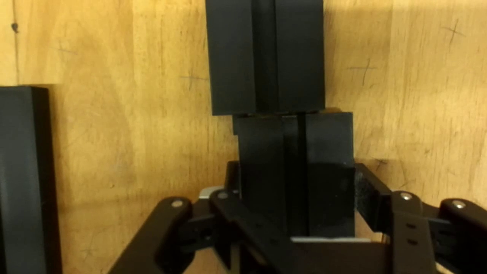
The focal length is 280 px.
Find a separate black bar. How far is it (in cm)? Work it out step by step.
Position in the image: (298, 13)
Edge pixels: (277, 56), (323, 55)
Size in pixels = sqrt((323 - 277)**2 + (56 - 55)**2) = 46 px
Real size ~ 2.4 cm
Depth = focal length * real size / size in pixels = 280 * 2.4 / 46 = 14.6 cm
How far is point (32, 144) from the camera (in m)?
0.17
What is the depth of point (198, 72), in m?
0.17
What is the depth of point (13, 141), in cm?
16.7
